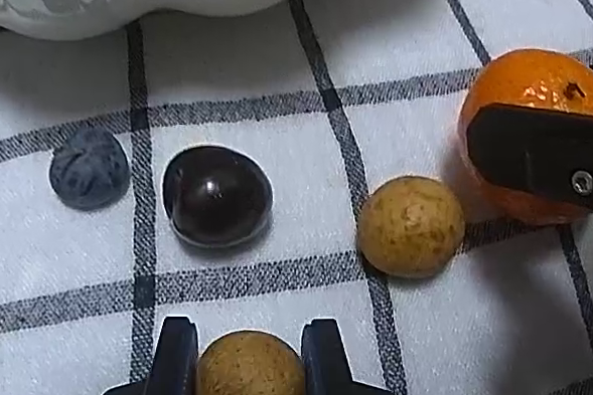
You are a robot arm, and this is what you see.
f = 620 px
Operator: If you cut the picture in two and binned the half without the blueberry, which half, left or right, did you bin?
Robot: right
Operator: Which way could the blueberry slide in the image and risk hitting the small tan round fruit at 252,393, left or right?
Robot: right
